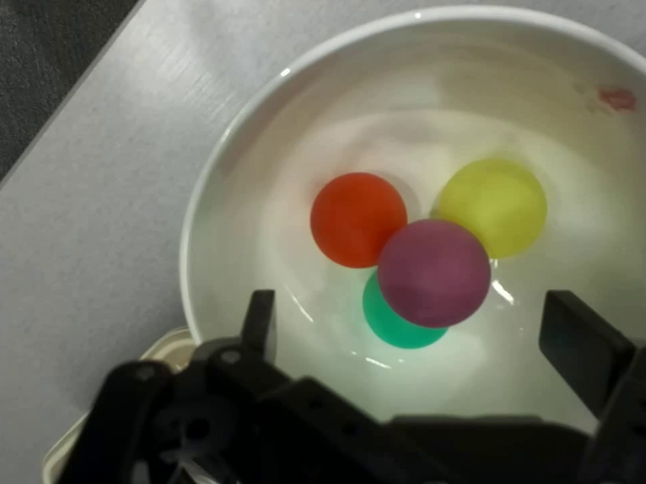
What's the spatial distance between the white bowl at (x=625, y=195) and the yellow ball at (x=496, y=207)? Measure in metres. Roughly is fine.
approx 0.04 m
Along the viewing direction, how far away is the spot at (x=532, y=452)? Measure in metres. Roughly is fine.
Somewhere near 0.09 m.
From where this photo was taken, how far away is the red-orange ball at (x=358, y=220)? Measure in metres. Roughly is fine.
It's 0.20 m away.
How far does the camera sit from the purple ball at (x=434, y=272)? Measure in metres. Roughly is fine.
Close to 0.18 m.
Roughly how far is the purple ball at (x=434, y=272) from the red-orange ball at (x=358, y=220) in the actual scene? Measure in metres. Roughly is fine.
About 0.04 m, straight-line.
